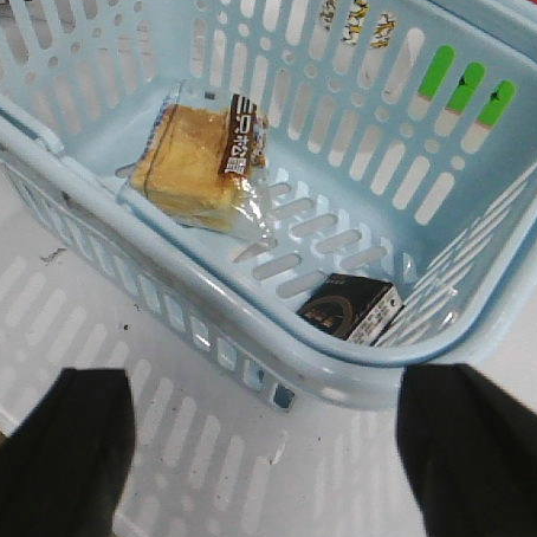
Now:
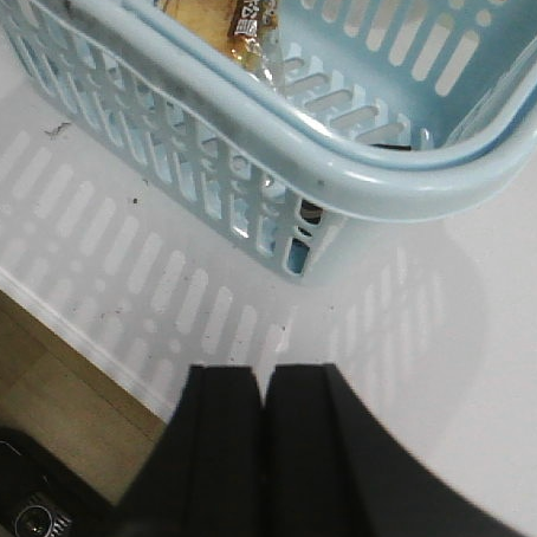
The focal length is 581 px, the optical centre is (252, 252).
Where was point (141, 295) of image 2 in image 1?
hidden
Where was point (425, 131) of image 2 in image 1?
[407, 256]
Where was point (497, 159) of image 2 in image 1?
[467, 354]
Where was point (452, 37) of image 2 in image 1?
[429, 175]
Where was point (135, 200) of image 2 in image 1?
[126, 326]
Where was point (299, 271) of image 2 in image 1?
[286, 407]
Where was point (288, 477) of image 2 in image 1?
out of view
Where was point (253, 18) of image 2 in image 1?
[242, 156]
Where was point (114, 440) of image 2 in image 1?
hidden
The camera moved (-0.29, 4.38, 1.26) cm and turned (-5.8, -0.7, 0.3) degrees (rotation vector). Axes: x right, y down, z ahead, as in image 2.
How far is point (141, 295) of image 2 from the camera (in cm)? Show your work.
In image 1: hidden, so can't triangulate
Depth: about 35.3 cm
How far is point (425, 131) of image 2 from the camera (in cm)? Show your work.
In image 1: (407, 256)
Lens distortion: small
Without the rotation = (407, 256) rotated by (5.8, 0.7, -0.3) degrees = (415, 196)
Shift in y = 196 - 131 = 65 px
Pixels from centre = 196 - 252 = -56 px
Depth = (focal length * move down - pixels from centre * move ahead) / shift = (581 * 4.38 - (-56) * 1.26) / 65 = (2544.78 - (-70.56)) / 65 = 2615.34 / 65 = 40.2 cm
